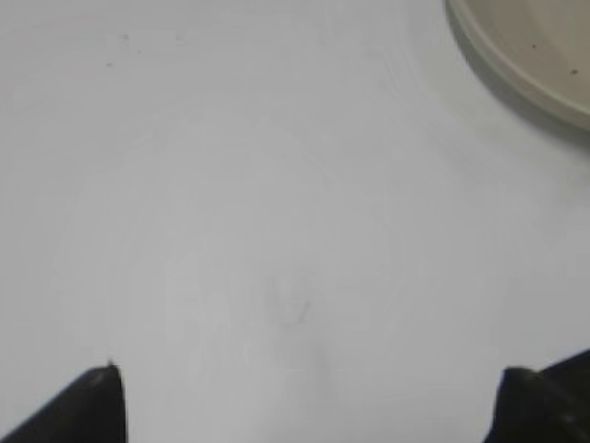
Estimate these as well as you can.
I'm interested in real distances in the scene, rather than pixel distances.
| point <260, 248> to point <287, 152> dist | 5.2 cm. |
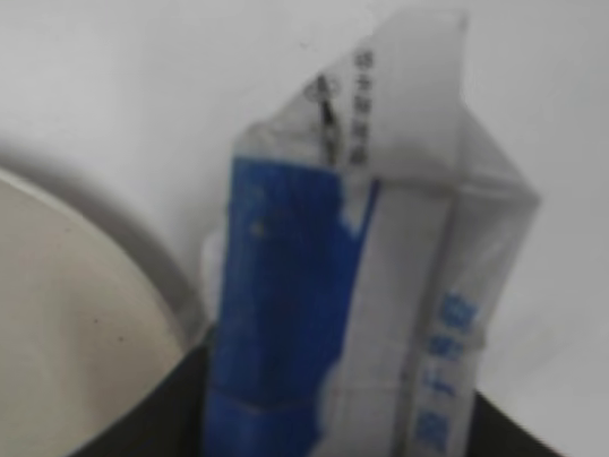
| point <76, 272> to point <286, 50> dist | 10.7 cm. |
